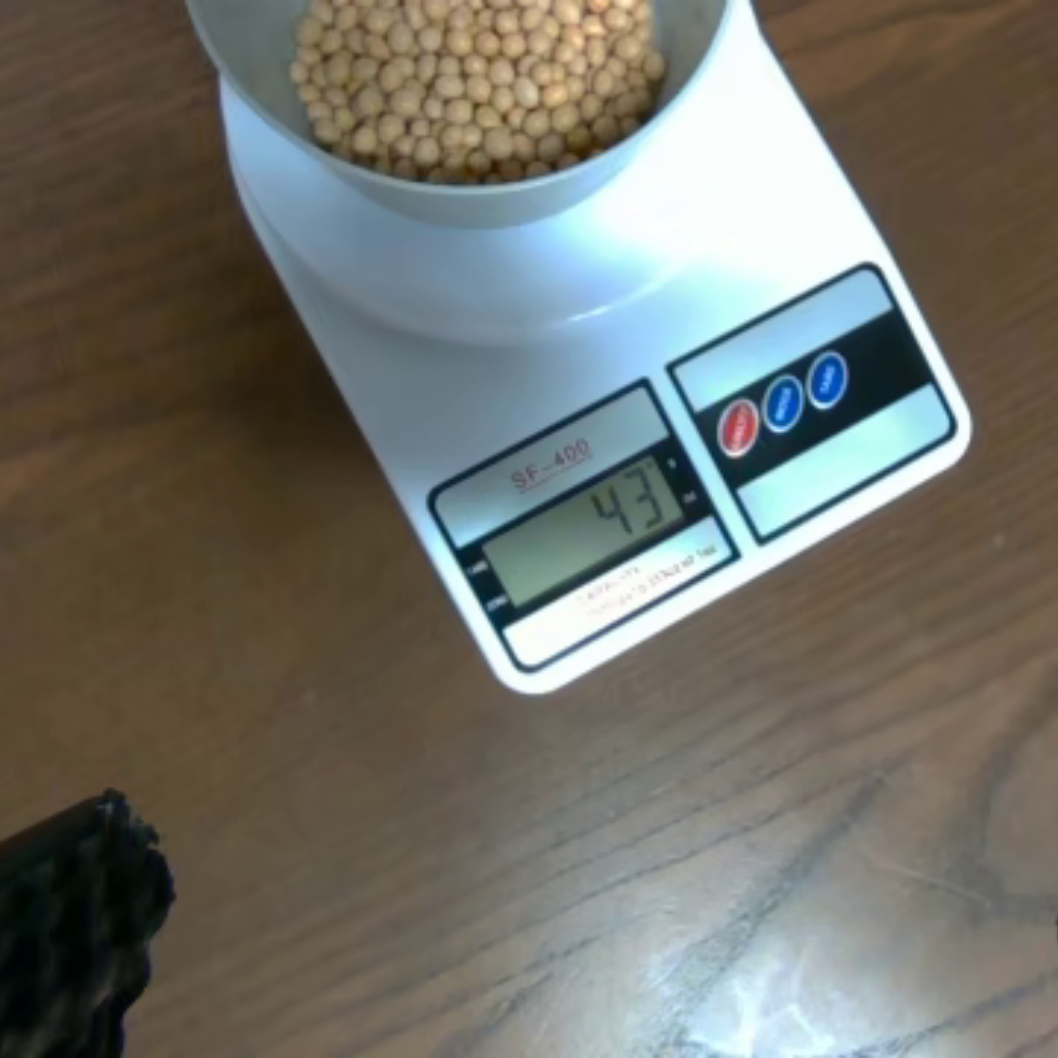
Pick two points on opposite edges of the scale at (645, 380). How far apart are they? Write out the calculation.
Physical span ~ 15.0 cm
Edges: (350, 404), (828, 150)
Span in pixels = sqrt((828 - 350)**2 + (404 - 150)**2) = 541 px
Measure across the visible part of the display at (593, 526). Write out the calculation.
Physical span ~ 5.1 cm
Edges: (498, 574), (669, 488)
Span in pixels = sqrt((669 - 498)**2 + (574 - 488)**2) = 191 px
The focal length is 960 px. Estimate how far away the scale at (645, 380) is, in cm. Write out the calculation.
Depth = focal length * physical span / span in pixels = 960 * 15.0 / 541 = 26.6 cm
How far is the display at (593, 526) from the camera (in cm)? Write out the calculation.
Depth = focal length * physical span / span in pixels = 960 * 5.1 / 191 = 25.6 cm
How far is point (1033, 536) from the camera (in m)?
0.28
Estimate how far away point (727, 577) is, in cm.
26.1
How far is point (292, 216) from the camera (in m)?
0.24
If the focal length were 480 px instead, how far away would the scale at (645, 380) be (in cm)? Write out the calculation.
Depth = focal length * physical span / span in pixels = 480 * 15.0 / 541 = 13.3 cm
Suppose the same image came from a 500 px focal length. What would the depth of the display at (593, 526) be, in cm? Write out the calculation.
Depth = focal length * physical span / span in pixels = 500 * 5.1 / 191 = 13.4 cm
